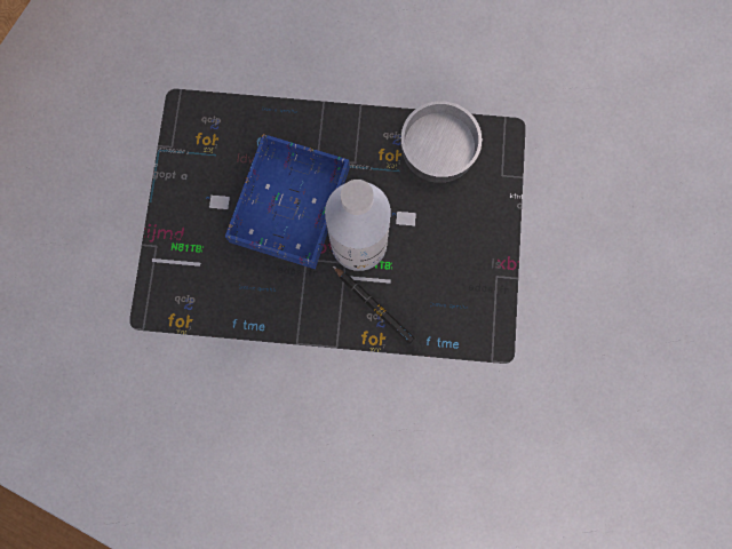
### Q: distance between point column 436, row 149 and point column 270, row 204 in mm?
206

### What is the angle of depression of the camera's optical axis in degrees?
78

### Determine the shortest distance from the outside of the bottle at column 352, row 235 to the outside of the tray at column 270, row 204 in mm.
7

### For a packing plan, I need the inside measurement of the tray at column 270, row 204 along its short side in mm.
97

